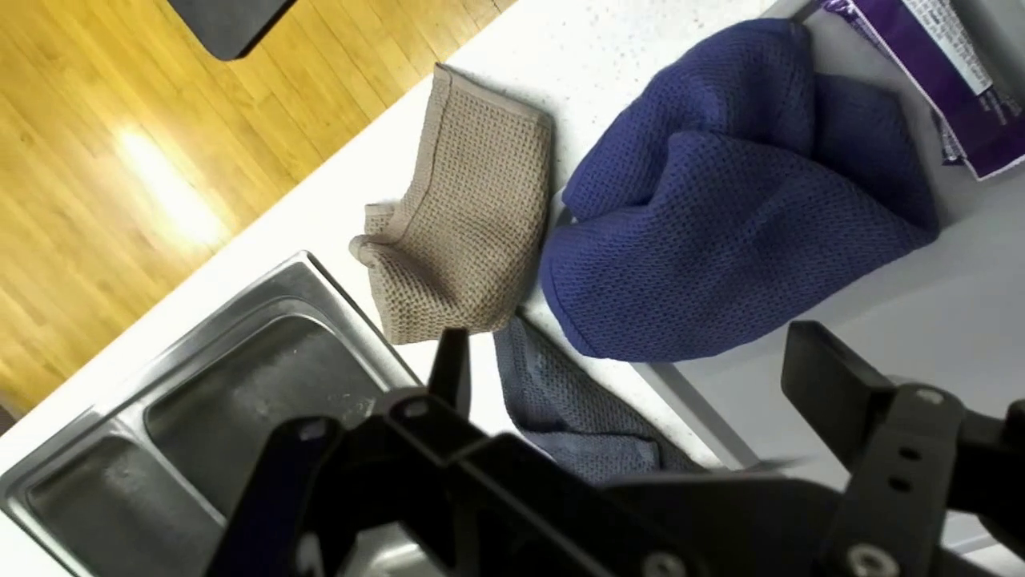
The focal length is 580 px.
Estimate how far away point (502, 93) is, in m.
0.41
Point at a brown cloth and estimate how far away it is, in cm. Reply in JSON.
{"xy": [480, 201], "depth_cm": 42.3}
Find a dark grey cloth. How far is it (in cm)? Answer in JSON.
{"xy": [568, 393], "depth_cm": 47.2}
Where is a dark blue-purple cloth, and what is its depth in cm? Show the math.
Pixel: (721, 241)
Endpoints: (544, 293), (896, 97)
Apparent size = √((896 − 544)² + (293 − 97)²) = 403 px
Actual size ≈ 23.7 cm
Depth = focal length × actual size ÷ apparent size = 580 × 23.7 ÷ 403 = 34.1 cm
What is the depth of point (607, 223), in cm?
34.7
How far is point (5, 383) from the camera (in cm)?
234.9
